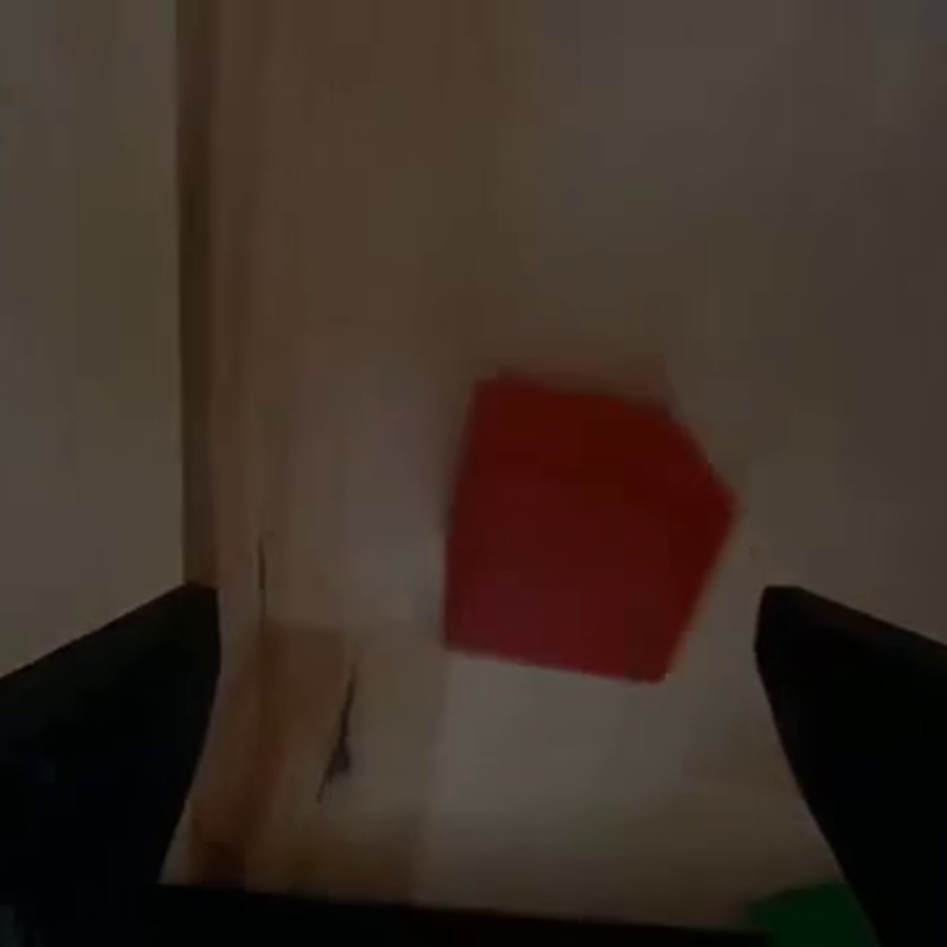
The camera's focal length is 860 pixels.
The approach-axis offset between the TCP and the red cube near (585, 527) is 6 mm.
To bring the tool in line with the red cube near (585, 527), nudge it right.
